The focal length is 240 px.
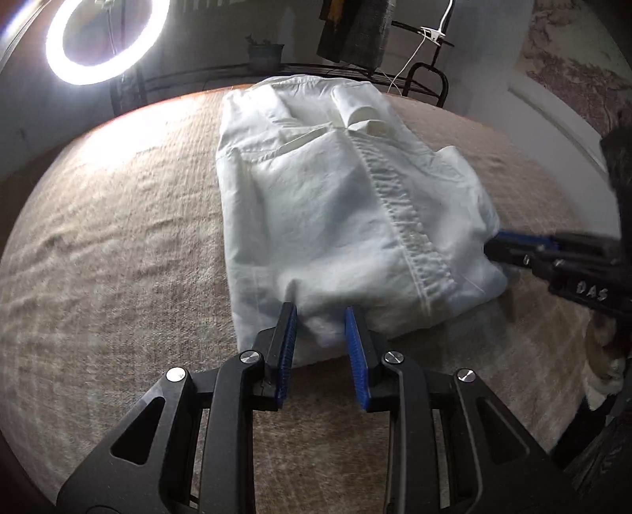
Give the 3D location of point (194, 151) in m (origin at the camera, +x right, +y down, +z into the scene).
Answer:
(-0.144, -0.115, 0.236)

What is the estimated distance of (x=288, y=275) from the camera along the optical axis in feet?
0.450

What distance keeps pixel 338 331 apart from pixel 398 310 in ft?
0.113

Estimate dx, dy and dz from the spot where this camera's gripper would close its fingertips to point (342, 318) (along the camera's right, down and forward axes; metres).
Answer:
(0.012, 0.001, -0.006)

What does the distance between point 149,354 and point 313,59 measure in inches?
55.12

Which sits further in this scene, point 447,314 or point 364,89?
point 364,89

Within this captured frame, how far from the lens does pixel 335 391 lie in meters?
0.122

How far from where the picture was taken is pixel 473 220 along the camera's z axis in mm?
172

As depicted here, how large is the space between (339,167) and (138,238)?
171 millimetres

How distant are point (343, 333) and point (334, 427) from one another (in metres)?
0.056

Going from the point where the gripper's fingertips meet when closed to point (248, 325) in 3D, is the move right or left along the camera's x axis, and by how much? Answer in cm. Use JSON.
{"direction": "left", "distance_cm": 3.7}

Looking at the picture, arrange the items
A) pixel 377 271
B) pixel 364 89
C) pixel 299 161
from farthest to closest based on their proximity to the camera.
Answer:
pixel 364 89
pixel 299 161
pixel 377 271

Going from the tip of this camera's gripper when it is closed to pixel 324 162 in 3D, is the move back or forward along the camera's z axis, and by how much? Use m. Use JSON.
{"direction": "forward", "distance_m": 0.039}

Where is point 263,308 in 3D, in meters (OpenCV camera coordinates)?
(-0.030, 0.030, 0.125)

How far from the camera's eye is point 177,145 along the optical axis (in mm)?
245

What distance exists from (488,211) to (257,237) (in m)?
0.195

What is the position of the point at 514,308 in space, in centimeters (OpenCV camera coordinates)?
(18.5, 5.4, 17.1)

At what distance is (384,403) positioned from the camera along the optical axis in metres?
0.065

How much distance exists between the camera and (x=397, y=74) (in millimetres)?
1150

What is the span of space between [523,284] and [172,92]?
121.8 cm

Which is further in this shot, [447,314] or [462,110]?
[462,110]

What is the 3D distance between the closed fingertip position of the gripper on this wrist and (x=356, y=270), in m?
0.032

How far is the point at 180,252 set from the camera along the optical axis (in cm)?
16.0

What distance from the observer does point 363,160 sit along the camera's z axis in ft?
0.565

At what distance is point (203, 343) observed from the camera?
0.415 ft

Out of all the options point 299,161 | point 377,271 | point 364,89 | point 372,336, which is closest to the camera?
point 372,336

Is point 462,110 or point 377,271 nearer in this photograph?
point 377,271
